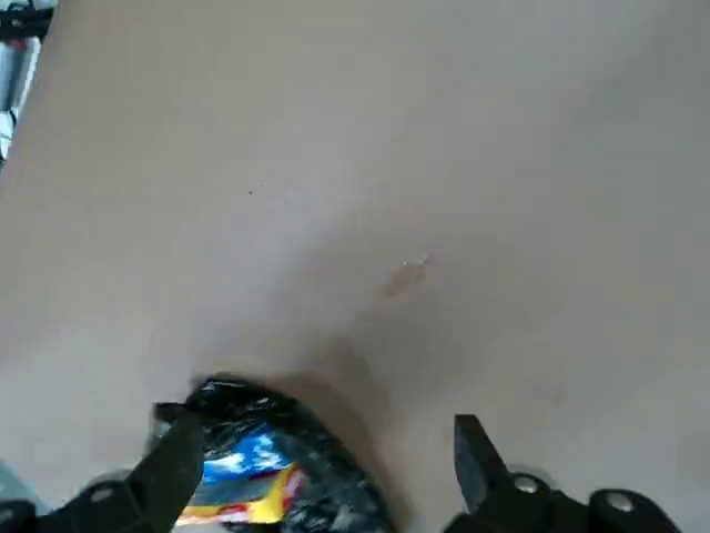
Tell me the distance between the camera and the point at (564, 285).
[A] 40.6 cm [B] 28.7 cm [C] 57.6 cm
A
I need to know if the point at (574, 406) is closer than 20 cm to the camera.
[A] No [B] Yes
A
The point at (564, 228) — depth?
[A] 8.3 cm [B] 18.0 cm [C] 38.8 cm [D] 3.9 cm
C
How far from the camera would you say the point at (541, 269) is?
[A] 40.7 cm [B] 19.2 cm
A
